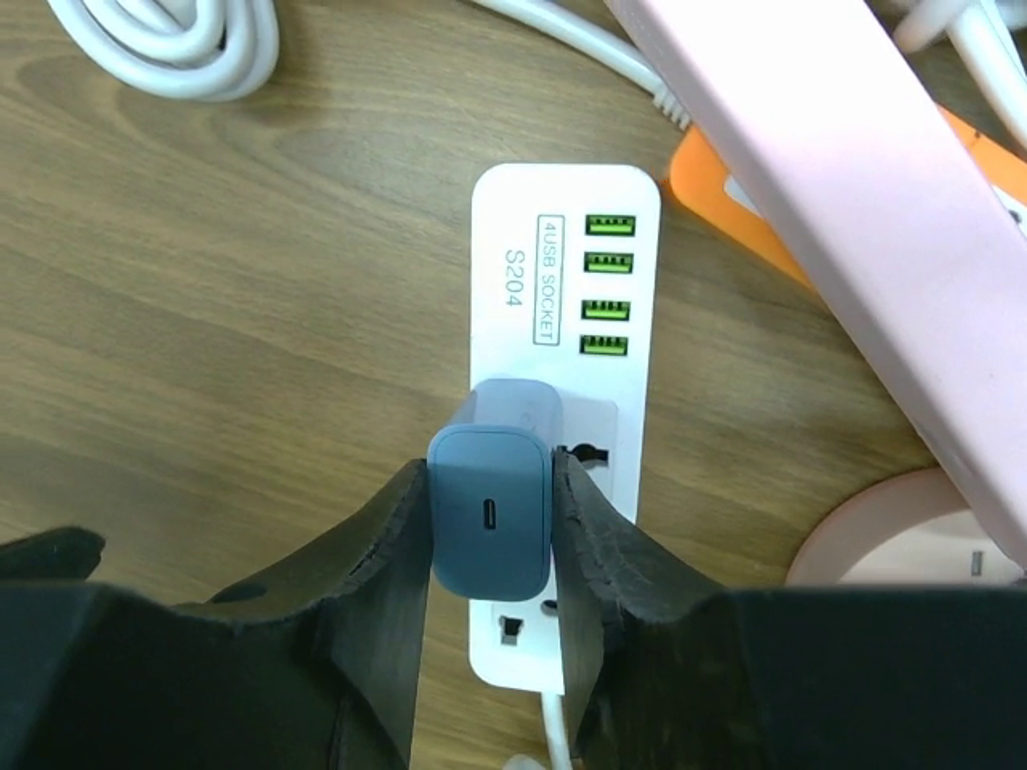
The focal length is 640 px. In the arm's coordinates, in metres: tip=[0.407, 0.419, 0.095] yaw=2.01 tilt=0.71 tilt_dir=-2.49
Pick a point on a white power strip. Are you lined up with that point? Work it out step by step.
White power strip: at (565, 236)
Going straight down, the gripper lands at: (494, 471)
Gap right in the image: about 0.014 m
Gap up in the image: about 0.055 m
Image right, in the arm's axes = (cos(yaw), sin(yaw)) = (cos(2.01), sin(2.01)) = (-0.425, 0.905)
Image up, in the arm's axes = (-sin(yaw), cos(yaw)) = (-0.905, -0.425)
Move = gap right * image right + gap up * image up = 0.014 * (-0.425, 0.905) + 0.055 * (-0.905, -0.425) = (-0.056, -0.011) m
New position = tip + move = (0.407, 0.419) + (-0.056, -0.011) = (0.351, 0.408) m
Length of the move = sqrt((-0.056)^2 + (-0.011)^2) = 0.057 m
Lined up (within 0.02 m)? 0.057 >= 0.02, so no
